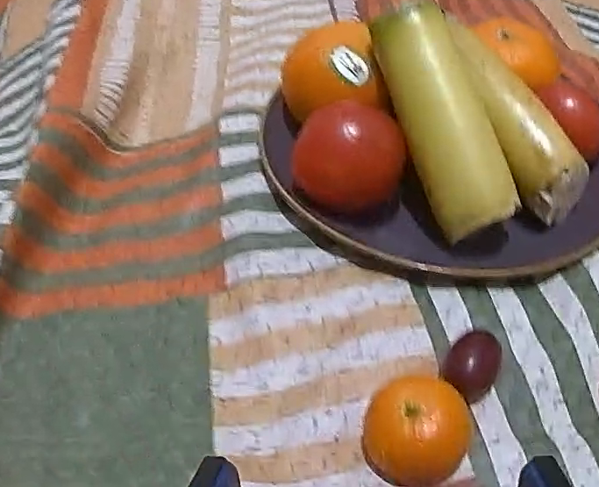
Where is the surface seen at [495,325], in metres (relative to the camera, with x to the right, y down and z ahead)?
(0.075, 0.031, 0.197)

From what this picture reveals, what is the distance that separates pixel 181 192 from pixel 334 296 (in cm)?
10.1

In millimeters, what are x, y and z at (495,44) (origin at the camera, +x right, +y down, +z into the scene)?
(101, -111, 264)

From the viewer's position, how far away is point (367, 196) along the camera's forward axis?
224mm

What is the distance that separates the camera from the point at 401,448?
14.8 cm

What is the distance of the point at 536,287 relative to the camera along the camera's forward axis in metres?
0.210

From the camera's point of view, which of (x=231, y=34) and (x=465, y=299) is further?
(x=231, y=34)

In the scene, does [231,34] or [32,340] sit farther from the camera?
[231,34]

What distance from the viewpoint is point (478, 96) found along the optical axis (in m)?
0.219

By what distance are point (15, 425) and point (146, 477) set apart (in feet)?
0.200

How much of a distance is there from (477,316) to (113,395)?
144 millimetres

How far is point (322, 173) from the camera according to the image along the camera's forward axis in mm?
220

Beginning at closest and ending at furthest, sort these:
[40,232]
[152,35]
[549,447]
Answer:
[549,447]
[40,232]
[152,35]

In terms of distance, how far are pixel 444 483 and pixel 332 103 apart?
15.9 centimetres

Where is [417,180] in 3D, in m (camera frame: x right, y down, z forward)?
(0.056, -0.031, 0.254)

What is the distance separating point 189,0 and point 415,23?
0.241 m

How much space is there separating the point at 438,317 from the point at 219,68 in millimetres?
236

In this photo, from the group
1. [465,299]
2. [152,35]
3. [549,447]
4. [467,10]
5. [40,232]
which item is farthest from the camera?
[467,10]

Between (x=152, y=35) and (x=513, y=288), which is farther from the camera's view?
(x=152, y=35)

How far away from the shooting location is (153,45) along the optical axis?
0.355 meters

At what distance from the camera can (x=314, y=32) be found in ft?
0.846

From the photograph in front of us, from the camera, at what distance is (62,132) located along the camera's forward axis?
258 millimetres

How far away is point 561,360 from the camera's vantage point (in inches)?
7.14
